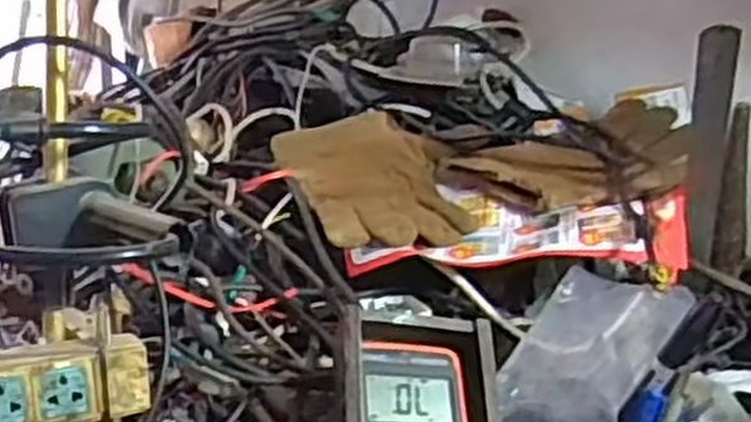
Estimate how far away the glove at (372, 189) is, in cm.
90.4
